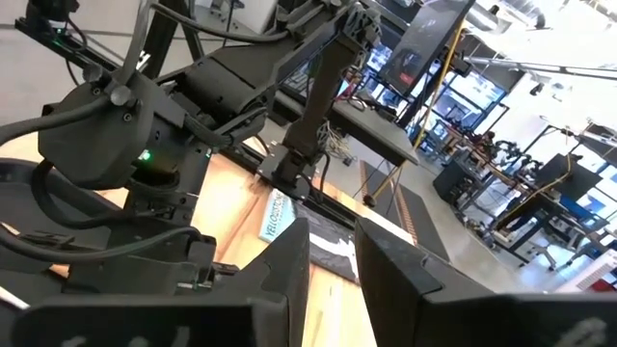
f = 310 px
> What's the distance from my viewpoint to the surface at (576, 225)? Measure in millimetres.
3528mm.
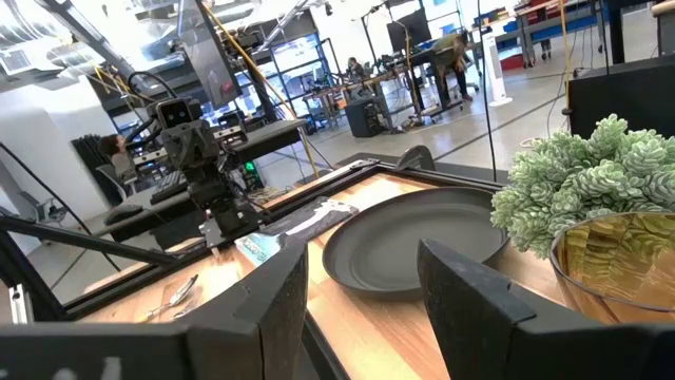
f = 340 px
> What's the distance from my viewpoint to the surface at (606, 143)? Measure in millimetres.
268mm.
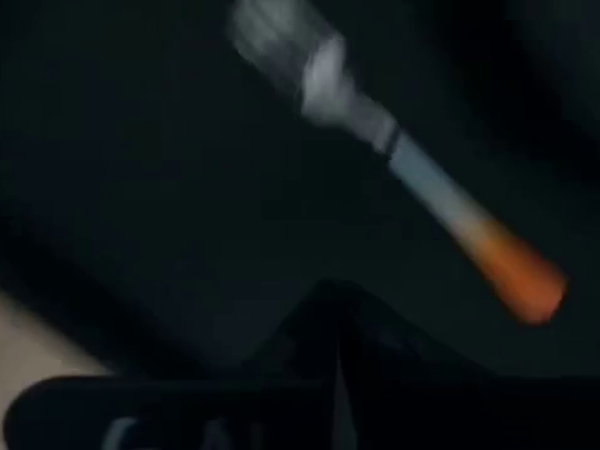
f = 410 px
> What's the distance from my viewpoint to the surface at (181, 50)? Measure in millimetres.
158mm.
